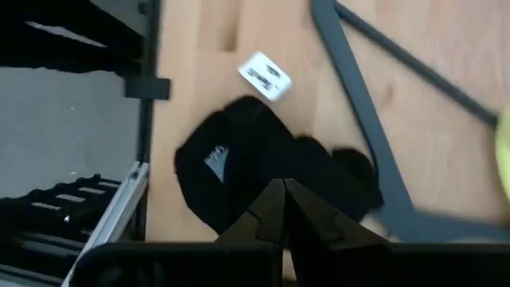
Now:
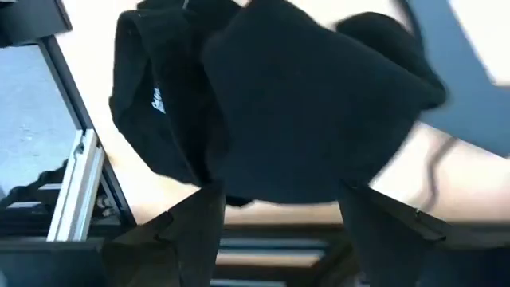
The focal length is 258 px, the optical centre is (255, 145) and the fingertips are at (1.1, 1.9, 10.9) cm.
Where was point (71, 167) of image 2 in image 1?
[125, 186]
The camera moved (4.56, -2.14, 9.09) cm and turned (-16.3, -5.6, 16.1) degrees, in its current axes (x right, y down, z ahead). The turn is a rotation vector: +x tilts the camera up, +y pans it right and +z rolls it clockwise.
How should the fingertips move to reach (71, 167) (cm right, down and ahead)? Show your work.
Same point in image 1: (125, 186)
Lens distortion: small
Without the rotation = (125, 186) rotated by (16.3, 5.6, -16.1) degrees = (163, 142)
Shift in x = 163 − 71 = 92 px
Pixels from centre = 163 − 255 = -92 px
Depth = (focal length × move right − pixels from centre × move ahead) / shift = (258 × 4.56 − (-92) × 9.09) / 92 = (1176.48 − (-836.28)) / 92 = 2012.76 / 92 = 21.9 cm
Right of the camera ≈ -15.9 cm
Down from the camera ≈ 1.8 cm
Offset = (right, down, depth) − fingertips = (-15.9, 1.8, 21.9) − (1.1, 1.9, 10.9) = (-17.0, -0.1, 11.0) cm
If I closed now, would that point be between the fingertips? no
